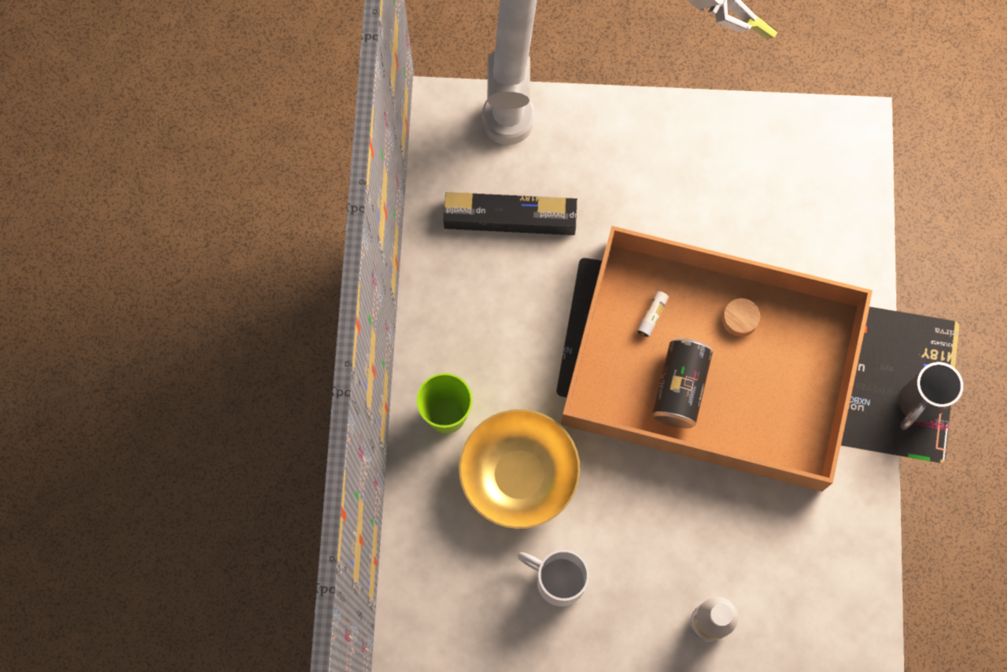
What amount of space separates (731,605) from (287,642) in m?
1.14

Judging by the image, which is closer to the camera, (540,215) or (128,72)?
(540,215)

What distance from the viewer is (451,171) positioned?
2.37m

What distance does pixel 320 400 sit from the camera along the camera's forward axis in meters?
3.06

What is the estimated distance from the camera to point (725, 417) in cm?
226.4

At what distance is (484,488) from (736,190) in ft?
2.02

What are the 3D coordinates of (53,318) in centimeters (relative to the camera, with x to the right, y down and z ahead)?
(-92.9, -3.6, 310.7)

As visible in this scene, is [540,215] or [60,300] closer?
[540,215]

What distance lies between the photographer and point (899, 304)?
311.4cm

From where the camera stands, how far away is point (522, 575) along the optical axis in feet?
7.23

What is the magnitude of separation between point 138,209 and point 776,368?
151.0cm

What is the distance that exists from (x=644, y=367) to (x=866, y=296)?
1.136 feet

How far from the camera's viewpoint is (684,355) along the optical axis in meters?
2.22

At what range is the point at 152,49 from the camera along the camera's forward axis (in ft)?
10.72

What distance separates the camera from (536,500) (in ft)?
7.31

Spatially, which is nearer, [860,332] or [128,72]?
[860,332]

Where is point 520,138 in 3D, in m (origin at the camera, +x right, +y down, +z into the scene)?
(0.027, -0.310, 2.369)

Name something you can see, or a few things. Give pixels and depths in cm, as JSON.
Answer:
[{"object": "mug", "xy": [559, 576], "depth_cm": 220.0}, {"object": "box", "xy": [510, 213], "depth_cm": 231.5}]
